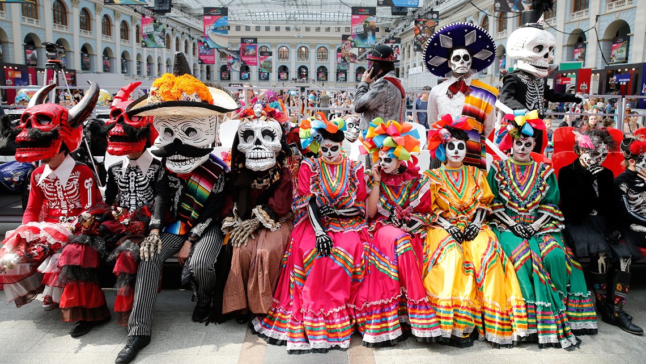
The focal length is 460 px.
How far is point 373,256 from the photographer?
10.0 ft

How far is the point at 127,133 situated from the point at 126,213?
568 millimetres

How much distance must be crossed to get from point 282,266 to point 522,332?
1.60 m

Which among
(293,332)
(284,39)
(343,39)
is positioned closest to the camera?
(293,332)

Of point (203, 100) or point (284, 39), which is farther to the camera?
point (284, 39)

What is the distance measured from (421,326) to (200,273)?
4.90ft

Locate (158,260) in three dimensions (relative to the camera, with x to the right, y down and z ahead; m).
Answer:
(-1.11, 0.53, 3.09)

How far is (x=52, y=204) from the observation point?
10.8 feet

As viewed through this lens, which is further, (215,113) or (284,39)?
(284,39)

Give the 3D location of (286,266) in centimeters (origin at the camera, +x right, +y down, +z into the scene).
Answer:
(-25, 59, 317)

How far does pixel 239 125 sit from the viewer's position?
3184 mm

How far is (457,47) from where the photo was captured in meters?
3.79

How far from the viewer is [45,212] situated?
131 inches

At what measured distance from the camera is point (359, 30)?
2173cm

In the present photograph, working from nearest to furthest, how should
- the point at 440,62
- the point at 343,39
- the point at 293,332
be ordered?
the point at 293,332
the point at 440,62
the point at 343,39

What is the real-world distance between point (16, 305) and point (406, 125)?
3.14m

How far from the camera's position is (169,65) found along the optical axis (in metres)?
50.7

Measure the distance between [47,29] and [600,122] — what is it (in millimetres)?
29639

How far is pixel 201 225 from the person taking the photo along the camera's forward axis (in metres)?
3.27

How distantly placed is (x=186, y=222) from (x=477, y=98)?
2485 mm

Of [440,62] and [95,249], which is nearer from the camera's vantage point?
[95,249]

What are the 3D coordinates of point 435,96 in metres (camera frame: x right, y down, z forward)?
(0.98, -0.74, 3.96)

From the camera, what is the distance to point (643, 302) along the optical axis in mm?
3582
